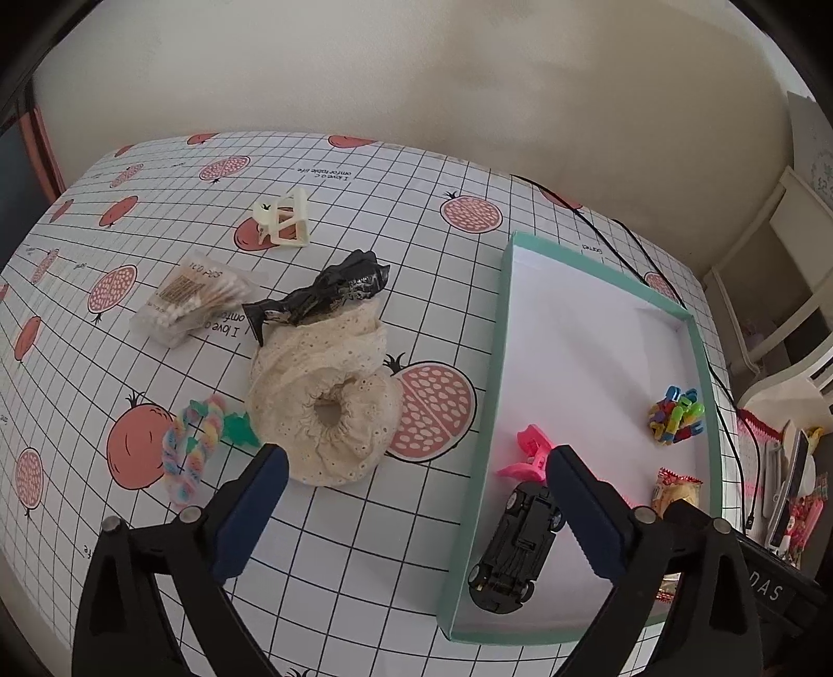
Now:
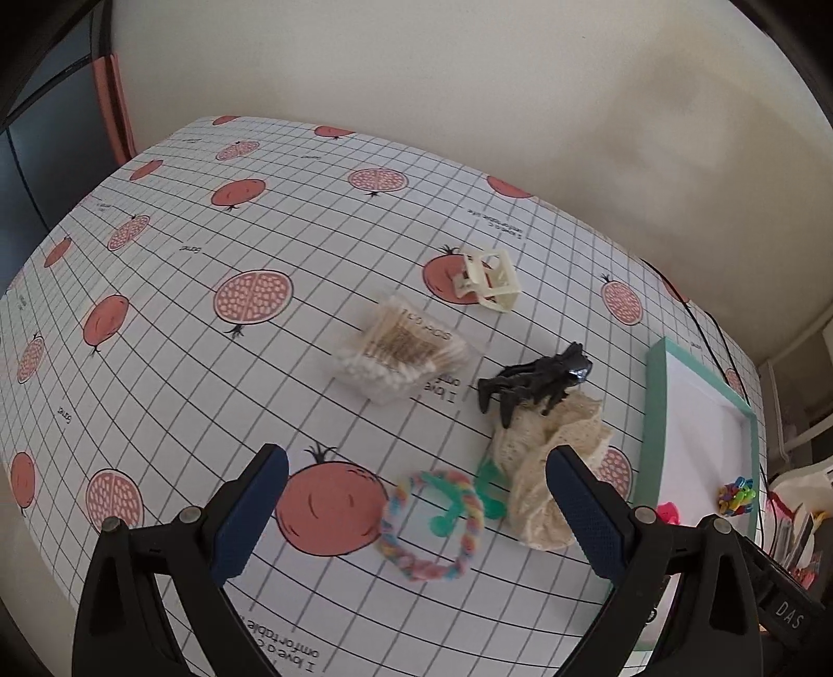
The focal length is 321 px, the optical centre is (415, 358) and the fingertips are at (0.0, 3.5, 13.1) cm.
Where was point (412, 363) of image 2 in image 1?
[179, 302]
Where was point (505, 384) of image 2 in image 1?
[274, 306]
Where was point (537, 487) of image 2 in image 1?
[266, 398]
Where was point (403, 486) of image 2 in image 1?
[178, 416]
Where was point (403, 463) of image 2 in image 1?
[187, 398]
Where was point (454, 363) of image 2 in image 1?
[231, 298]
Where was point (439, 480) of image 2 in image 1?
[203, 407]
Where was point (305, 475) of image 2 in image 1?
[124, 419]
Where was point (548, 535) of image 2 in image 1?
[325, 466]
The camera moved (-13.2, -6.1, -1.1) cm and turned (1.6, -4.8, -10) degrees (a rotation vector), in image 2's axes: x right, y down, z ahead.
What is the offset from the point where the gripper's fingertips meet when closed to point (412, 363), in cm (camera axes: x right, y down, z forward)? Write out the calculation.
In image 1: (179, 302)
Lens distortion: too large to triangulate
Depth by eye ≈ 19.2 cm
Right of the camera = (x − centre x) × depth / focal length = (412 − 415) × 19.2 / 321 = -0.2 cm
Down from the camera = (y − centre y) × depth / focal length = (363 − 358) × 19.2 / 321 = 0.3 cm
Offset = (right, down, depth) − fingertips = (-0.2, 0.3, 19.2) − (0.0, 3.5, 13.1) = (-0.2, -3.2, 6.1) cm
Between the fingers? no
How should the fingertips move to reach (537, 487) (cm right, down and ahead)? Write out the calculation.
In image 1: (266, 398)
Lens distortion: too large to triangulate
Depth by eye ≈ 16.0 cm
Right of the camera ≈ 6.8 cm
Down from the camera ≈ 7.2 cm
Offset = (right, down, depth) − fingertips = (6.8, 7.2, 16.0) − (0.0, 3.5, 13.1) = (6.8, 3.7, 2.9) cm
Between the fingers? no
